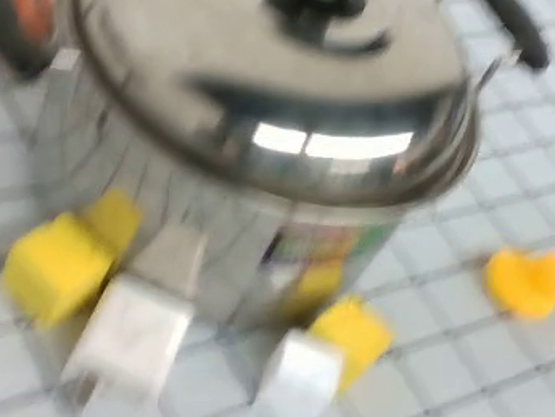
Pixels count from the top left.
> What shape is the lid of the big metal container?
Round
> How far does the lid seen at column 256, row 20 lie from the point of view of this shot? In millimeters, please.
417 mm
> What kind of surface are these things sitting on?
They are on a white or light grey surface with a grid of darker lines, like tiles.
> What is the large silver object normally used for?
It looks like a cooking pot, which is used for cooking food.
> How far do you reckon the lid seen at column 256, row 20 is from the pot seen at column 182, row 219? In millimeters, please.
91 mm
